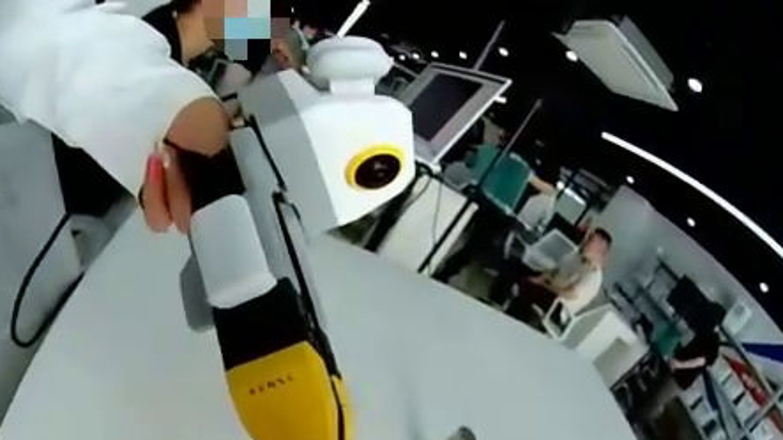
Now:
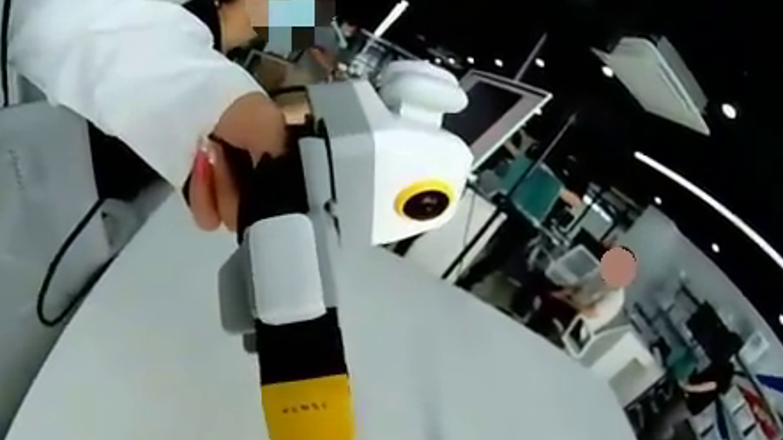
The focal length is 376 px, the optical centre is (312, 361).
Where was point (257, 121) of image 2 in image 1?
[202, 127]
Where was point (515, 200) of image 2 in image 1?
[485, 190]
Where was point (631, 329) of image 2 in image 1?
[612, 308]
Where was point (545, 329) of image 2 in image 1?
[525, 315]
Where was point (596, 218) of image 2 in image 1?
[569, 202]
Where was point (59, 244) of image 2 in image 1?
[29, 263]
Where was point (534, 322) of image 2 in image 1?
[514, 309]
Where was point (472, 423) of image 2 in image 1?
[454, 410]
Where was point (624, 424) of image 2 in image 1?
[612, 404]
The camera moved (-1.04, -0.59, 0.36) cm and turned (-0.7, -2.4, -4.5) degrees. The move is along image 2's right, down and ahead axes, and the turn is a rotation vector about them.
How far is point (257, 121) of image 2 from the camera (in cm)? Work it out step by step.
In image 1: (202, 127)
Lens distortion: too large to triangulate
Depth by eye: about 12.7 cm
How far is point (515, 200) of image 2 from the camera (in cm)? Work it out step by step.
In image 1: (485, 190)
Lens distortion: too large to triangulate
Depth by eye: about 149.6 cm
